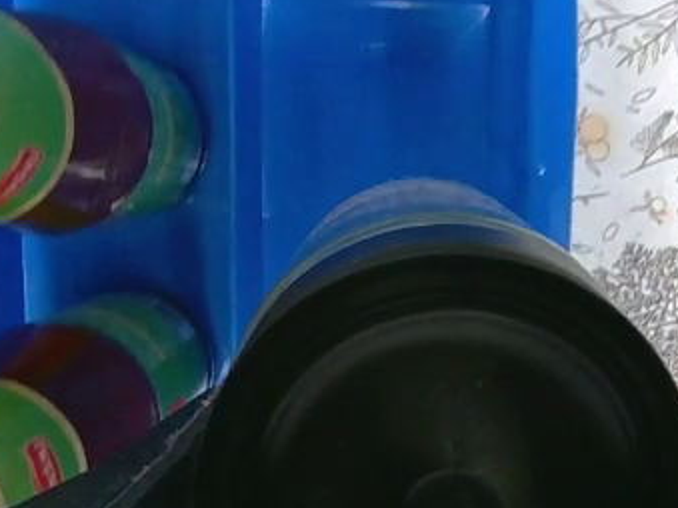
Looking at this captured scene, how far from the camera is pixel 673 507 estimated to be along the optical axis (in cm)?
9.8

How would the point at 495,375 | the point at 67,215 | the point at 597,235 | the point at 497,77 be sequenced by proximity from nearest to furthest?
1. the point at 495,375
2. the point at 67,215
3. the point at 497,77
4. the point at 597,235

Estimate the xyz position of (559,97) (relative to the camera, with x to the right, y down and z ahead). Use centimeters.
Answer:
(5.8, -4.1, 22.3)

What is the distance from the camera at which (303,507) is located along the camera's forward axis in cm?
10.0

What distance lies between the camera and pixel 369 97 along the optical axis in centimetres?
30.4

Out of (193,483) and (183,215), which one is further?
(183,215)

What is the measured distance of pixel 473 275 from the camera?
0.098 metres

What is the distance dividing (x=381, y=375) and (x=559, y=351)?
21 mm

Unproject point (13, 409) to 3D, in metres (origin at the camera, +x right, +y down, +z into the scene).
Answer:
(-0.063, 0.031, 0.177)

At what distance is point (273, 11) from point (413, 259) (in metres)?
0.222

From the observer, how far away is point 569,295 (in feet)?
0.320

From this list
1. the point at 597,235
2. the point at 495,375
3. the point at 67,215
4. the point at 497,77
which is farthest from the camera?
the point at 597,235

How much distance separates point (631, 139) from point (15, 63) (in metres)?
0.216

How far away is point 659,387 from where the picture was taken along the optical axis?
0.321 ft

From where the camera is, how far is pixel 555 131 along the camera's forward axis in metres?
0.224

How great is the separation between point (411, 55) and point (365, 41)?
16 millimetres

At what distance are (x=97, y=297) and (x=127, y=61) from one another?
0.094m

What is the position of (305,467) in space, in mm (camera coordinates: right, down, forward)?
(-4, 25, 100)

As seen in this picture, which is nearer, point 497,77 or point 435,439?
point 435,439

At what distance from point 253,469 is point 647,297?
24.2 cm

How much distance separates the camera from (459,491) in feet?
0.310

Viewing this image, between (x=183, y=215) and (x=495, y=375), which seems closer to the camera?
(x=495, y=375)

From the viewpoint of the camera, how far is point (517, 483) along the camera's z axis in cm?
9.7
